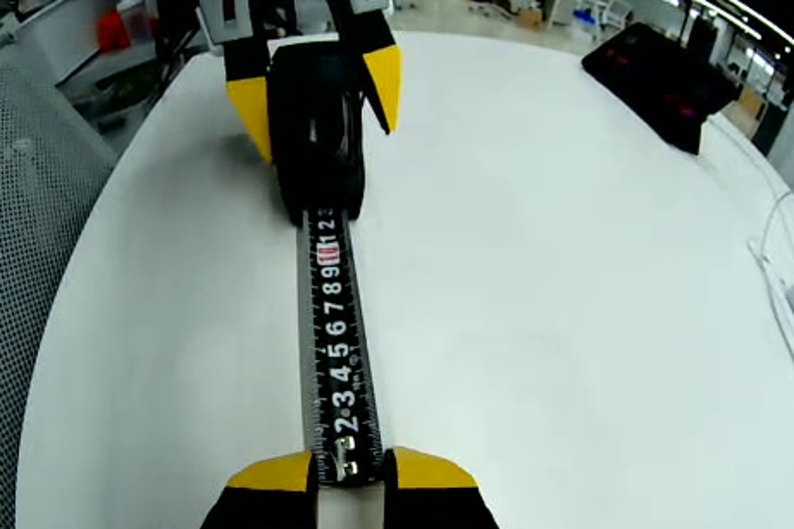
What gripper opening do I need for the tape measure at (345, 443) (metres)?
0.026 metres.
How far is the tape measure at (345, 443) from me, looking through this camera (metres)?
0.117 metres.
